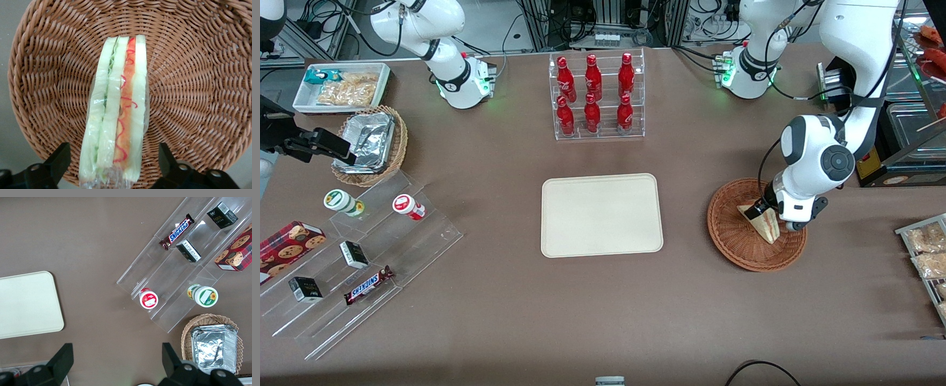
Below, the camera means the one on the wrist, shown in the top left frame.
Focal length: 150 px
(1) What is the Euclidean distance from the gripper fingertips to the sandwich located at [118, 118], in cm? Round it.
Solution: 5 centimetres
